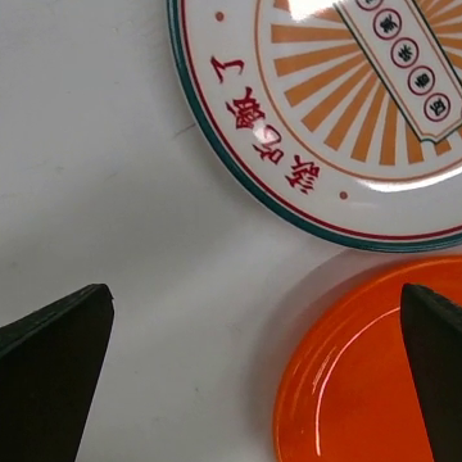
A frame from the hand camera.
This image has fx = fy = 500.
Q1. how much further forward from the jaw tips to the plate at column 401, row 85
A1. about 8.9 cm

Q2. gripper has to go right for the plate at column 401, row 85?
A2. yep

